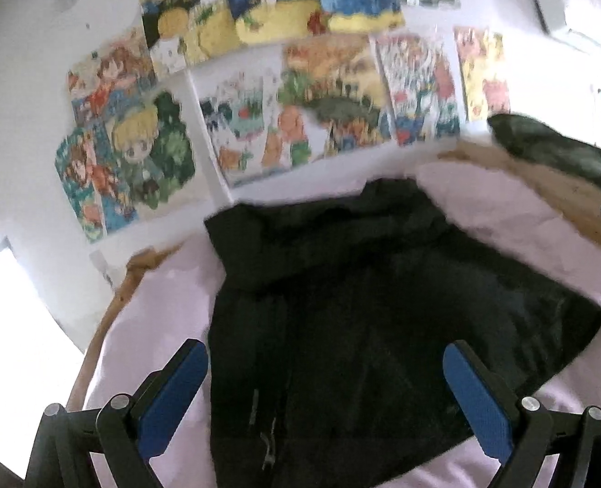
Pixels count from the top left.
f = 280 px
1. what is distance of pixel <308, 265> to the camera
Maybe 49.9 centimetres.
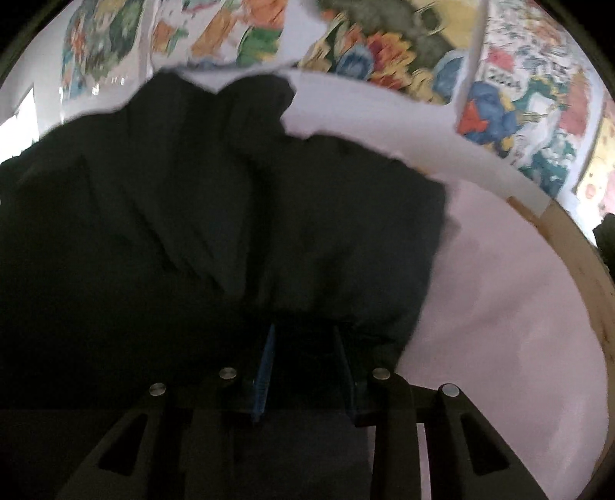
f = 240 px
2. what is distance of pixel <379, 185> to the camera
Maybe 13.7 centimetres.
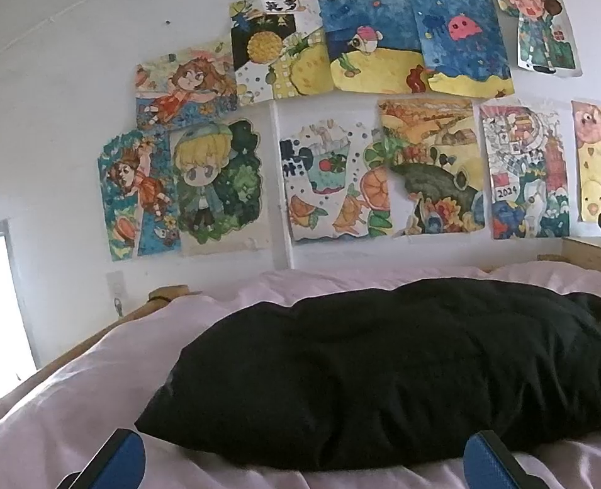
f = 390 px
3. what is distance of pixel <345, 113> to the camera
Maybe 95.9 centimetres.
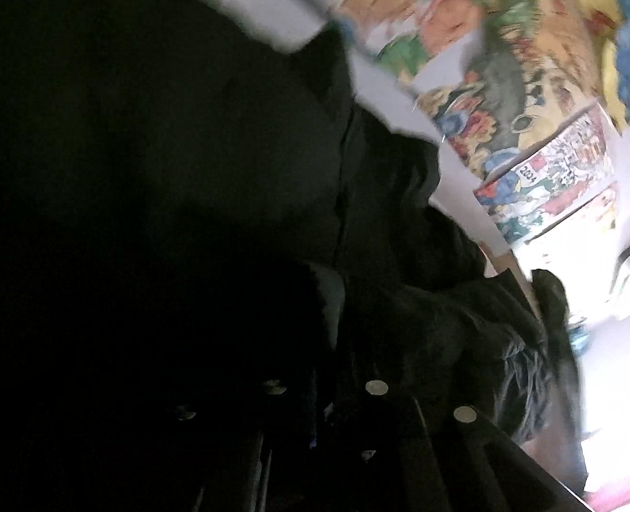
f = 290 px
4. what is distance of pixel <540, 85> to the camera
Maybe 29.9 centimetres.
